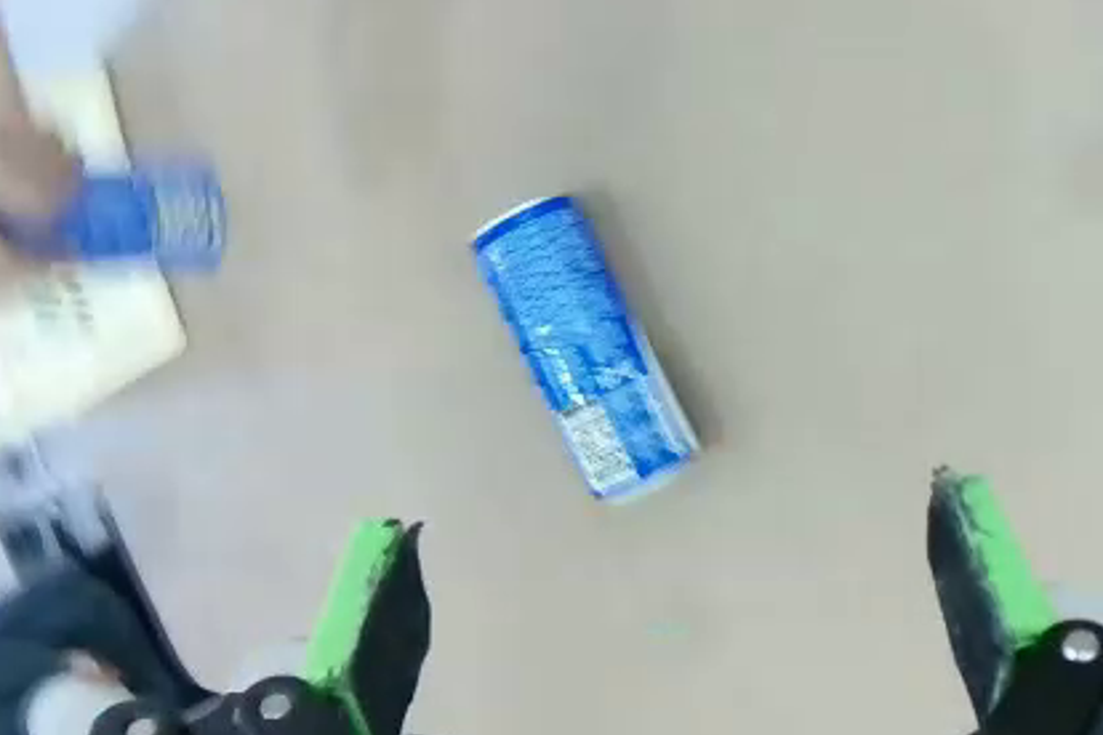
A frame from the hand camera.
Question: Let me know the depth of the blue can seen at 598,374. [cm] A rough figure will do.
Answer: 40 cm, roughly.

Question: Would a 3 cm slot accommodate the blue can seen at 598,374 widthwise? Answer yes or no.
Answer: no

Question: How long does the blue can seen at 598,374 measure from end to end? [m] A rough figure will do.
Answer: Roughly 0.13 m.

